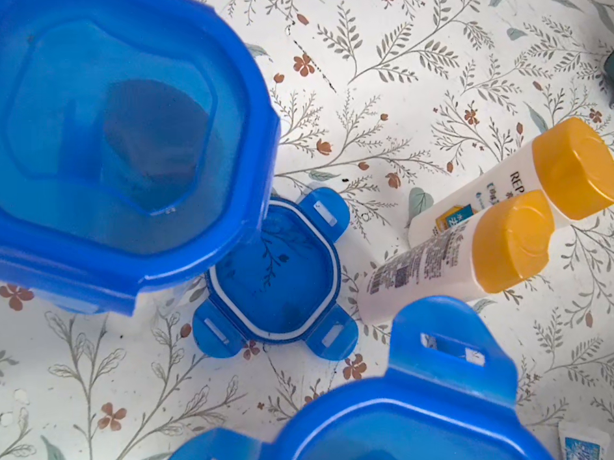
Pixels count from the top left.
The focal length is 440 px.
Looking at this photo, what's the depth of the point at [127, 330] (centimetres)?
22.3
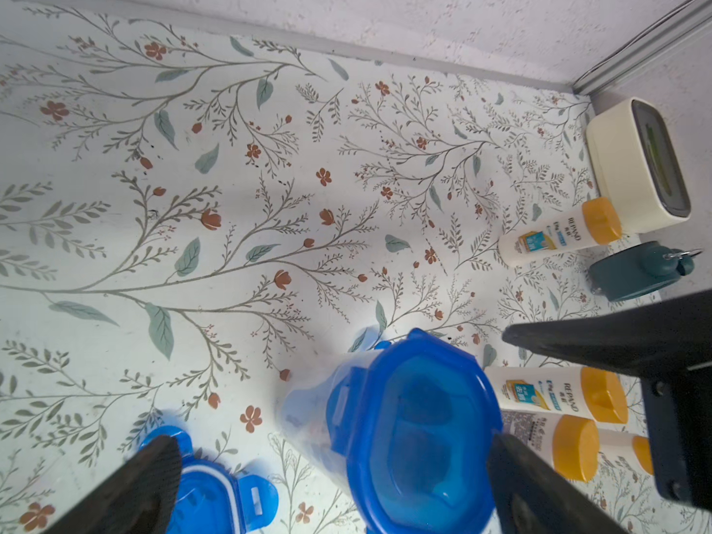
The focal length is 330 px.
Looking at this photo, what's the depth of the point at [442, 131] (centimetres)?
41.1
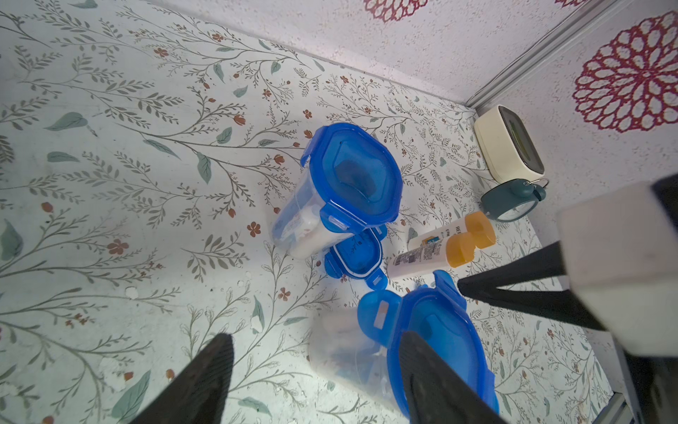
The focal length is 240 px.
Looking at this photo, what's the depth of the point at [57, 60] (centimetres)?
25.2
